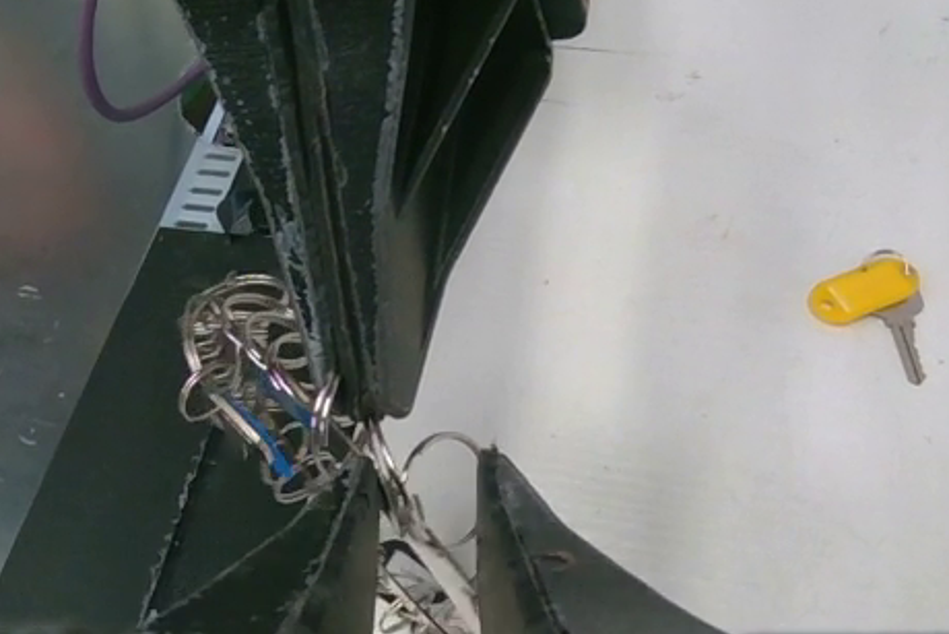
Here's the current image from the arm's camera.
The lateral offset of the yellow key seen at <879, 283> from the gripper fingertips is 19.3 centimeters right.
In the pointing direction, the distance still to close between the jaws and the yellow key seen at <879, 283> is 19.0 centimeters.
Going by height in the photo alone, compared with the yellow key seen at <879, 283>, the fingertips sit lower.
